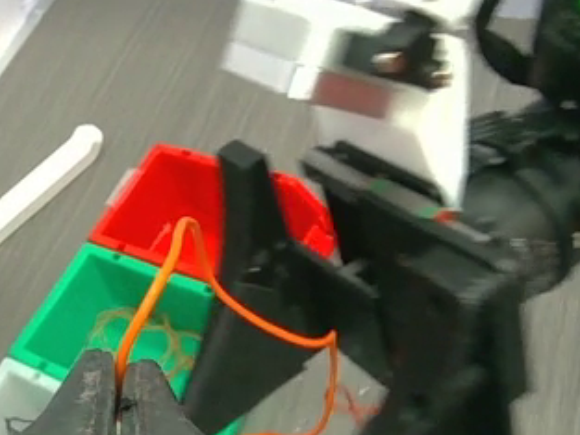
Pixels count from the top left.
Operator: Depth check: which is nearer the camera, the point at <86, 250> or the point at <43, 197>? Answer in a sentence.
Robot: The nearer one is the point at <86, 250>.
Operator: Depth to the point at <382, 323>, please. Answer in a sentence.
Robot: It's about 28.4 cm away.
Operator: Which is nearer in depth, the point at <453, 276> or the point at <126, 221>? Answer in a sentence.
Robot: The point at <453, 276> is in front.
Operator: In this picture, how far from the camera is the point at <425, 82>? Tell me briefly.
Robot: 22.9 cm or so.
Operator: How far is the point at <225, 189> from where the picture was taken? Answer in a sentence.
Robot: It's about 29.0 cm away.
